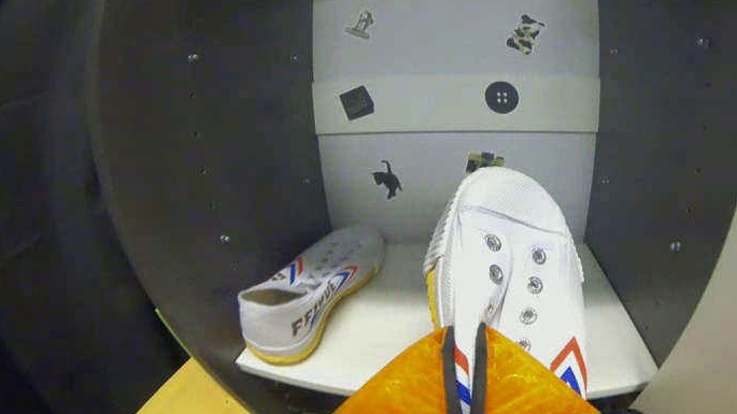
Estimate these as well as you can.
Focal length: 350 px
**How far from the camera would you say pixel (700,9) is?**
0.103 m.

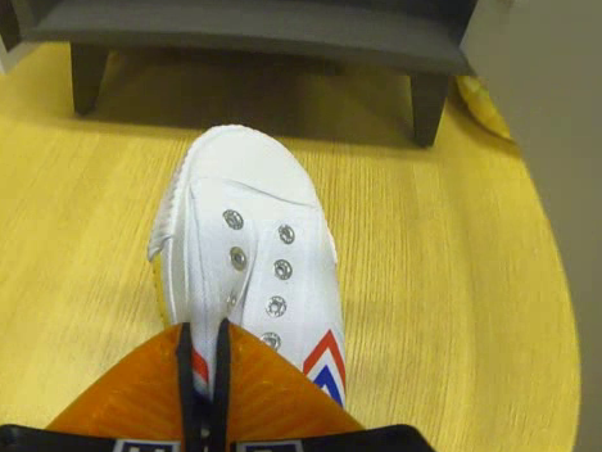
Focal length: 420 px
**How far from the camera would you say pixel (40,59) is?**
0.389 m.

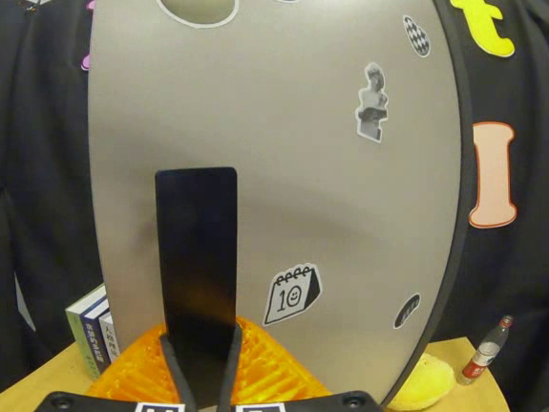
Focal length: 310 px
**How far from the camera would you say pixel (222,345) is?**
0.121 m.

